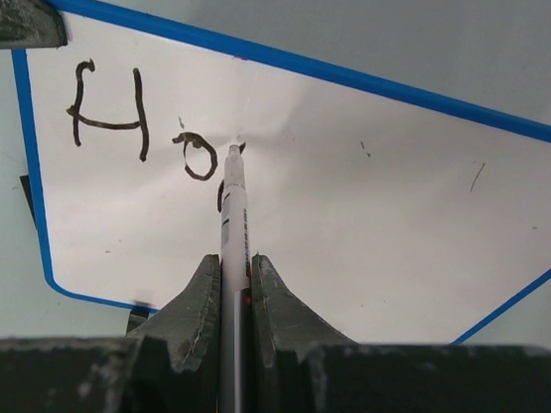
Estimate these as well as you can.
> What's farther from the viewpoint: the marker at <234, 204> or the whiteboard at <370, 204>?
the whiteboard
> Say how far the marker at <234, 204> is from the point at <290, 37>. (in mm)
240 mm
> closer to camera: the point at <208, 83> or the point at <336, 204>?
the point at <208, 83>
